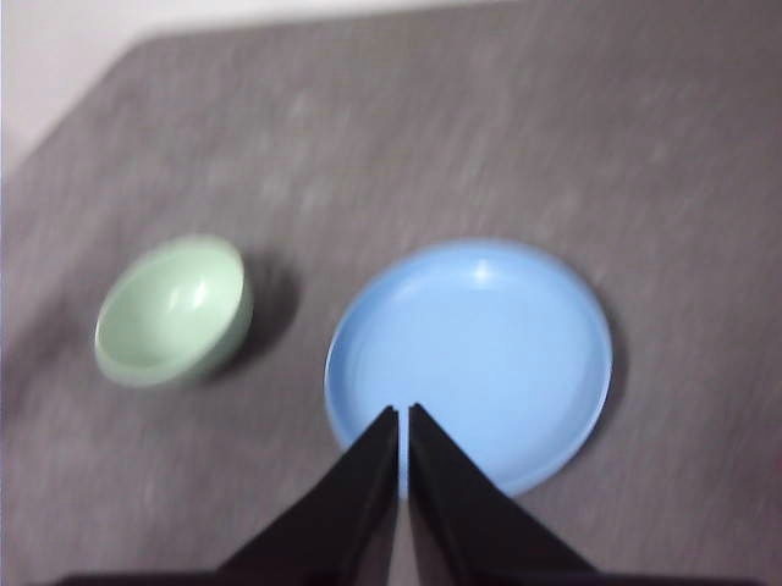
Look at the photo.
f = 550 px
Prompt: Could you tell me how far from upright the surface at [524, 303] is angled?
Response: around 85 deg

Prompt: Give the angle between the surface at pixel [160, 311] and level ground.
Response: around 43 deg

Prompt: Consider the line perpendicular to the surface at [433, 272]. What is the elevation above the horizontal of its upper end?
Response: around 46 deg

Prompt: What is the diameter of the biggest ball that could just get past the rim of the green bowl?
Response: around 13 cm

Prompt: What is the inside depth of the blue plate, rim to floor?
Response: around 2 cm

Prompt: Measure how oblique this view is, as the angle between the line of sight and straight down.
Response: around 39 deg

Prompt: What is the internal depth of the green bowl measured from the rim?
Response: around 5 cm

